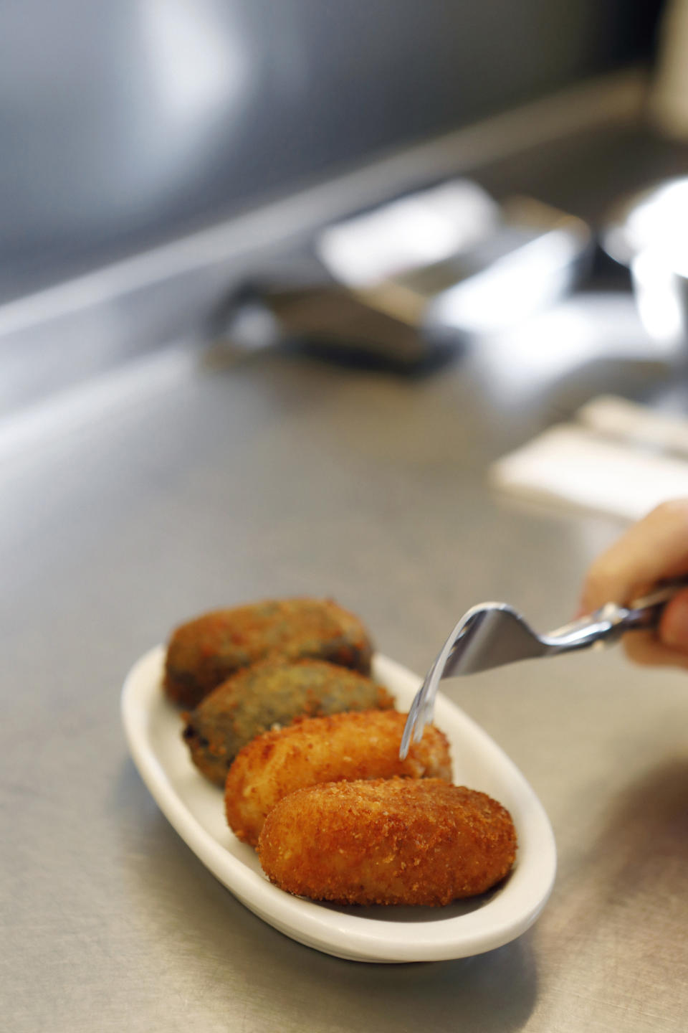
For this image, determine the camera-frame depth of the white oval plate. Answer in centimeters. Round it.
42 centimetres
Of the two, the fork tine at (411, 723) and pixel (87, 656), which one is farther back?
pixel (87, 656)
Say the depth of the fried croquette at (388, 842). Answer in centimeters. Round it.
43 centimetres
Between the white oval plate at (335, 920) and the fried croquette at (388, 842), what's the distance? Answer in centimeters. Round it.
3 centimetres
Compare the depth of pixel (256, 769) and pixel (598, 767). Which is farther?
pixel (598, 767)
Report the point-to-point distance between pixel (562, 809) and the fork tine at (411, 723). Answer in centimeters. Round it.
9 centimetres
